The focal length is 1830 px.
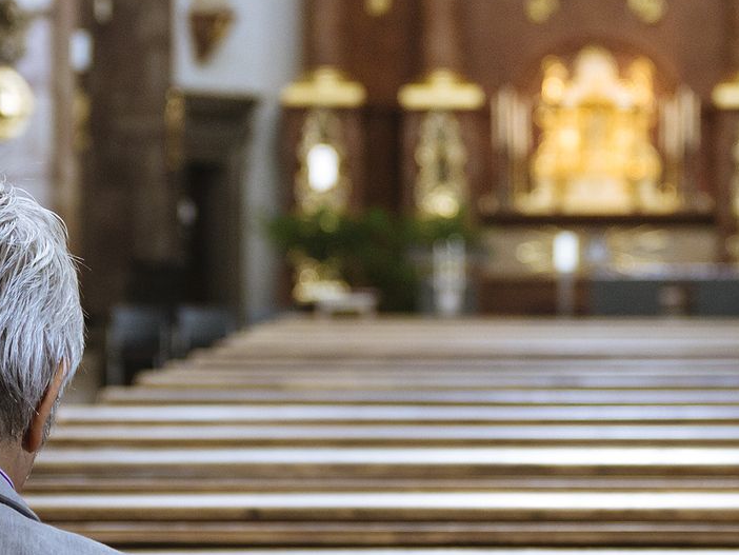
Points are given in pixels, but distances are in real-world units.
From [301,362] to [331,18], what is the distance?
13577 millimetres

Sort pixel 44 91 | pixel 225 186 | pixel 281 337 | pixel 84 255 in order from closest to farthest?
pixel 281 337
pixel 44 91
pixel 84 255
pixel 225 186

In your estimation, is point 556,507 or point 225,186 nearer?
point 556,507

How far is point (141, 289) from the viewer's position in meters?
15.7

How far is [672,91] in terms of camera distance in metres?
21.3

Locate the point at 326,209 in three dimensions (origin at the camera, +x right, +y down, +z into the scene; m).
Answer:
(-0.43, -0.70, 18.69)

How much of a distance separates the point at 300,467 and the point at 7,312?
7.99 ft

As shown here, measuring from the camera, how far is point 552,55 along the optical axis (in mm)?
21437

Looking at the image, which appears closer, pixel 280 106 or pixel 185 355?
pixel 185 355

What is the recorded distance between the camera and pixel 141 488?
3853 mm

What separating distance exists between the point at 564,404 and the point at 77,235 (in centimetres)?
764

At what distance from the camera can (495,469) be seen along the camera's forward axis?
401 centimetres

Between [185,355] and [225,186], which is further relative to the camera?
[225,186]

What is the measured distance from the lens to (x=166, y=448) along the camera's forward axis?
440cm

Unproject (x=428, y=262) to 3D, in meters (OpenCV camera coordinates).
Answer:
(0.63, -0.16, 19.30)

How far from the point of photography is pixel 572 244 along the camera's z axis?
18883 mm

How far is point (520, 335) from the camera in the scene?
934cm

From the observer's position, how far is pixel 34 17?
10.5 m

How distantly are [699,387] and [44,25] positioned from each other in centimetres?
608

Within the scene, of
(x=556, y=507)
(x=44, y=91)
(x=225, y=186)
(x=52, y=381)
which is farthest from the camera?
(x=225, y=186)

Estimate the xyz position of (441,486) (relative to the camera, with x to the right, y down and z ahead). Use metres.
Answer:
(0.15, 0.45, 3.97)

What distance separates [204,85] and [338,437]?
1535cm

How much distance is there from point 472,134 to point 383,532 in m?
17.8
